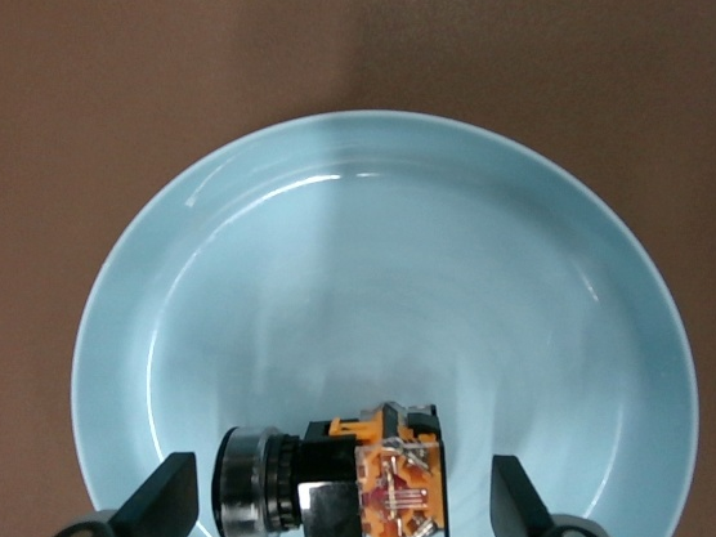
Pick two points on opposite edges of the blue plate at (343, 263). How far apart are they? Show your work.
Physical size: about 17.9 cm
Edges: (75, 354), (689, 354)
Apparent size = 689 - 75 = 614 px
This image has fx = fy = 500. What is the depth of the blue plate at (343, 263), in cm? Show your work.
Distance = focal length * physical size / apparent size = 500 * 17.9 / 614 = 14.6 cm
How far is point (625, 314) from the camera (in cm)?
14.5
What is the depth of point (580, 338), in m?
0.152
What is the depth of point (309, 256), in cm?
15.5
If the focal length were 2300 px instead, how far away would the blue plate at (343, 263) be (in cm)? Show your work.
Distance = focal length * physical size / apparent size = 2300 * 17.9 / 614 = 67.1 cm
